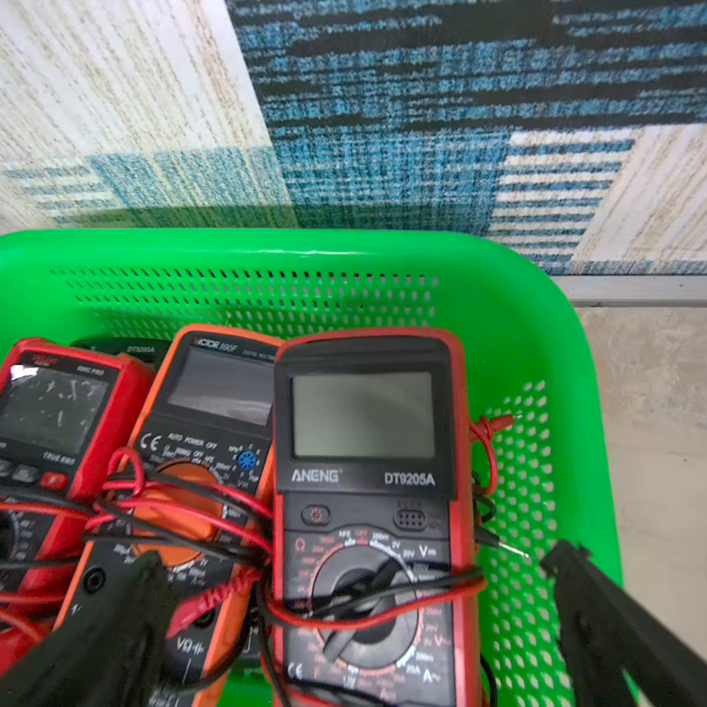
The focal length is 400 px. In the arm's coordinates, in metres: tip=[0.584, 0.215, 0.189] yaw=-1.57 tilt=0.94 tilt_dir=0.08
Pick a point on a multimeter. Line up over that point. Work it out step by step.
Multimeter: at (364, 415)
Spot straight below the gripper: (378, 574)
Offset right in the image ≈ -0.005 m
Offset up in the image ≈ 0.057 m
Image right, in the arm's axes = (cos(yaw), sin(yaw)) = (cos(-1.57), sin(-1.57)) = (0.001, -1.000)
Image up, in the arm's axes = (-sin(yaw), cos(yaw)) = (1.000, 0.001)
Move = offset right × image right + offset up × image up = -0.005 × (0.001, -1.000) + 0.057 × (1.000, 0.001) = (0.057, 0.005) m
Goal = tip + move = (0.584, 0.215) + (0.057, 0.005) = (0.641, 0.220) m
Distance to move = √(0.057² + 0.005²) = 0.057 m
Lined up to begin with (within 0.02 m)? 0.057 ≥ 0.02, so no
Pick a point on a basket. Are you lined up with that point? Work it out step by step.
Basket: at (253, 251)
Spot straight below the gripper: (378, 574)
Offset right in the image ≈ -0.069 m
Offset up in the image ≈ 0.149 m
Image right, in the arm's axes = (cos(yaw), sin(yaw)) = (cos(-1.57), sin(-1.57)) = (0.001, -1.000)
Image up, in the arm's axes = (-sin(yaw), cos(yaw)) = (1.000, 0.001)
Move = offset right × image right + offset up × image up = -0.069 × (0.001, -1.000) + 0.149 × (1.000, 0.001) = (0.149, 0.069) m
Goal = tip + move = (0.584, 0.215) + (0.149, 0.069) = (0.733, 0.284) m
Distance to move = √(0.149² + 0.069²) = 0.164 m
Lined up (within 0.02 m)? 0.164 ≥ 0.02, so no
